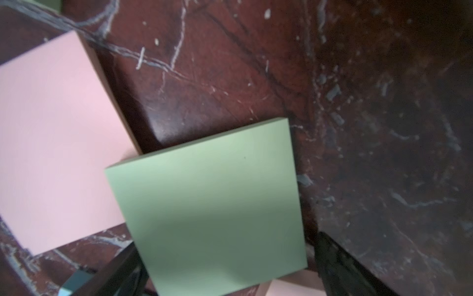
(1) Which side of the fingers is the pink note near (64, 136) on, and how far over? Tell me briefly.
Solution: Something like 0.075m to the left.
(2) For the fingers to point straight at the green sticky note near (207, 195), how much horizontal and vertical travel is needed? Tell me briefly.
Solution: Translate 0.012m to the left and 0.035m up.
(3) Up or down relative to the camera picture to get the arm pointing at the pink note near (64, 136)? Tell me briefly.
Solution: Up from the camera's view.
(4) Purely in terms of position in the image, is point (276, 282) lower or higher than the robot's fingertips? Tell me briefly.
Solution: In the image, point (276, 282) appears lower than the robot's fingertips.
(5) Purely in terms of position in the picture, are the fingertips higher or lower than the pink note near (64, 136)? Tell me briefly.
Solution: The fingertips are lower in the picture.
